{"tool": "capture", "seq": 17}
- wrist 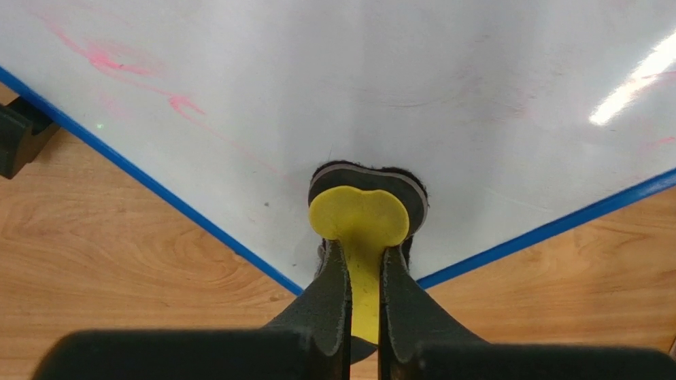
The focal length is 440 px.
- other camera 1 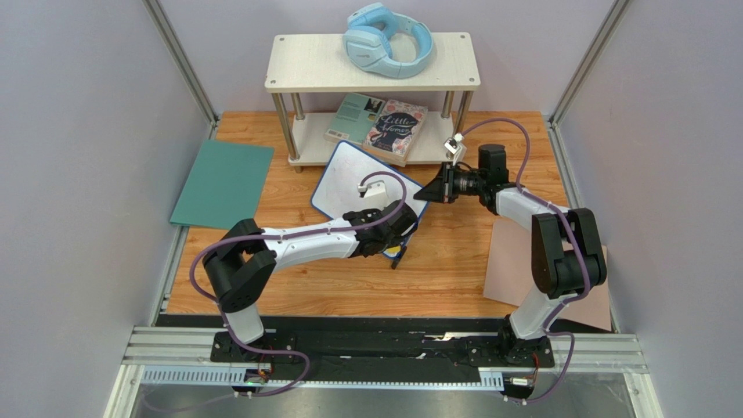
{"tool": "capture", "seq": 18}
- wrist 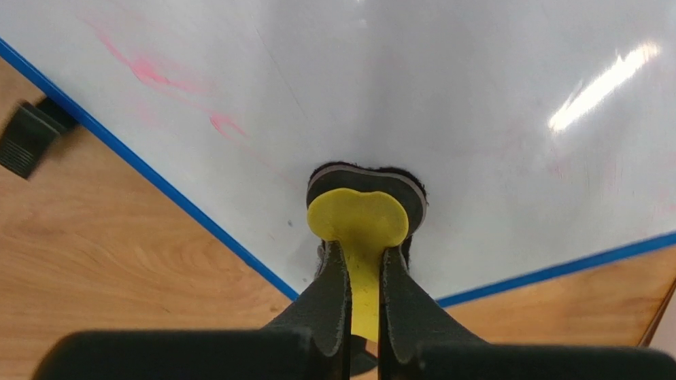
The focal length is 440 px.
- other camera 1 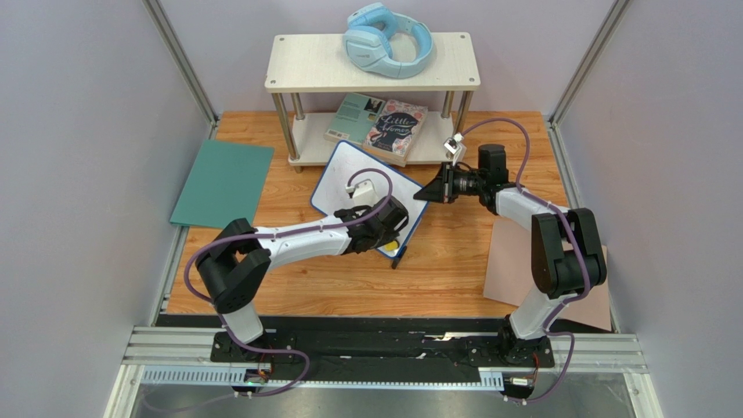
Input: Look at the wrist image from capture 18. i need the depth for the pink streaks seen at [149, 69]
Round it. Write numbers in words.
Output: fourteen centimetres
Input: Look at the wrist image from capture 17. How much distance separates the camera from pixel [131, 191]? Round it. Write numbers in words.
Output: nineteen centimetres
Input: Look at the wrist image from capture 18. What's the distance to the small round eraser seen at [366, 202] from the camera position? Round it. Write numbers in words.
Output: thirteen centimetres
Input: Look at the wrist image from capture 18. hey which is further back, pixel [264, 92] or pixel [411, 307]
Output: pixel [264, 92]
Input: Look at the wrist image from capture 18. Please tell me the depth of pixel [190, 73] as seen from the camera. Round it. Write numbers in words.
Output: fourteen centimetres
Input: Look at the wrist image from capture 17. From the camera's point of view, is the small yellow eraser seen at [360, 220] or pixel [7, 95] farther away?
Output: pixel [7, 95]
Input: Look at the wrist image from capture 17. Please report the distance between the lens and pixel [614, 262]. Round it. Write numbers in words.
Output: twenty-six centimetres
